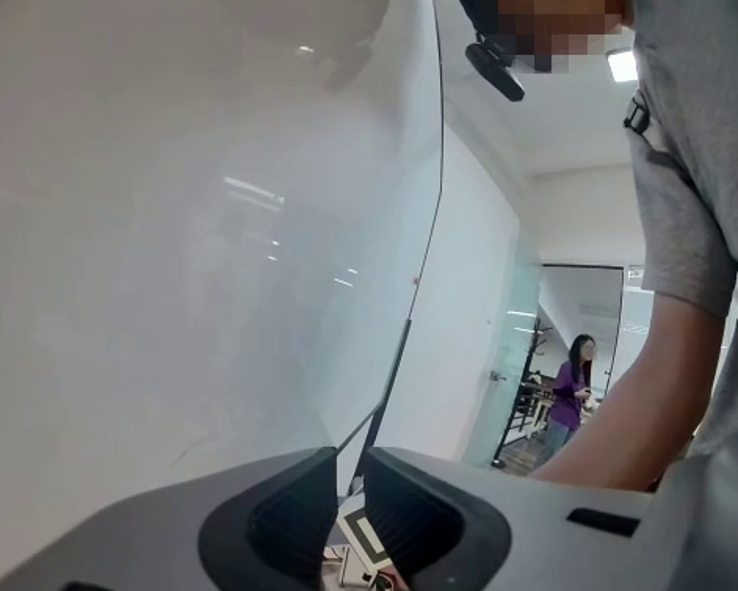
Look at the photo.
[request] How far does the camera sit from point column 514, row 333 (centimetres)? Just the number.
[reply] 199.3
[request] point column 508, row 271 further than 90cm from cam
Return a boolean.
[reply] true
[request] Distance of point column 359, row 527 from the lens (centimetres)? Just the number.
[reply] 14.3
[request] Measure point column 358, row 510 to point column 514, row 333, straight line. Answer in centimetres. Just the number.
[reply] 229.8
